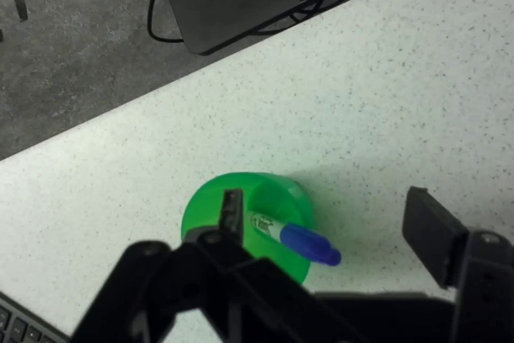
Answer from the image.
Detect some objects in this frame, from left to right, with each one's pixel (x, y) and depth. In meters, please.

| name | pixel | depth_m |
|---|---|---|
| green cup | [279, 198] | 0.221 |
| blue marker | [309, 245] | 0.174 |

